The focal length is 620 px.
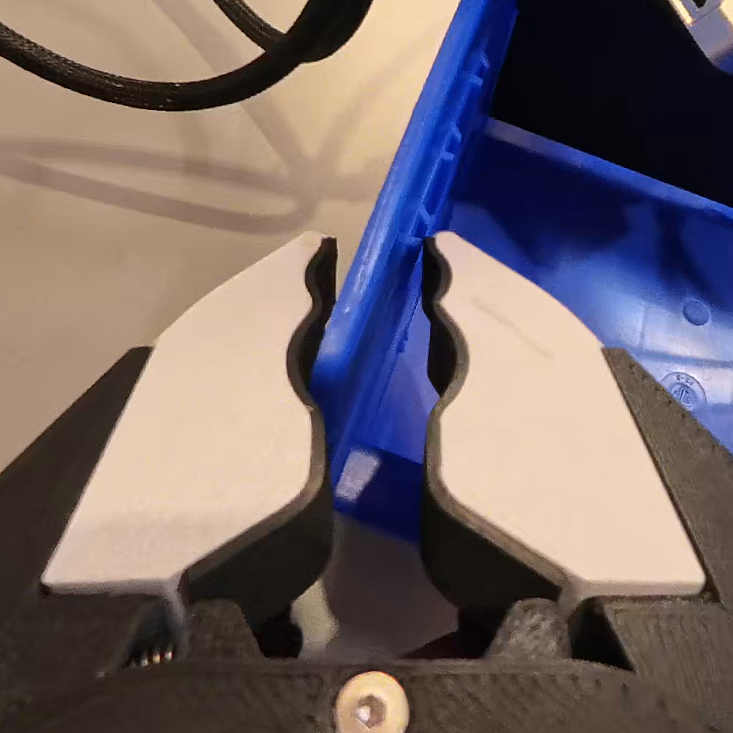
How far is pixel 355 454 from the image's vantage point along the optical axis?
0.470 feet

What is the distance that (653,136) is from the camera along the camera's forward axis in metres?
0.200

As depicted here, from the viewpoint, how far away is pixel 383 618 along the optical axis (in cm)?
18.3

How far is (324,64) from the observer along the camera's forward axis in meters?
0.228

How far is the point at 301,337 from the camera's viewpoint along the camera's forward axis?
100 mm

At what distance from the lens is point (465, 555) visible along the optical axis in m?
0.075

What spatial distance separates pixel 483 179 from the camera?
217 millimetres

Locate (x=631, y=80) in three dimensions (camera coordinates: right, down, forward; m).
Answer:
(0.083, -0.090, 0.181)

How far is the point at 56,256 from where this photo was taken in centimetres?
20.1

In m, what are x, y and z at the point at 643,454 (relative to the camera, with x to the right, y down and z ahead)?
(0.034, 0.010, 0.078)

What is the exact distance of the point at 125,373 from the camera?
0.092 meters

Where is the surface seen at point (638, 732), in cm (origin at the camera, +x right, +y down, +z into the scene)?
(2.1, 2.8, 5.3)
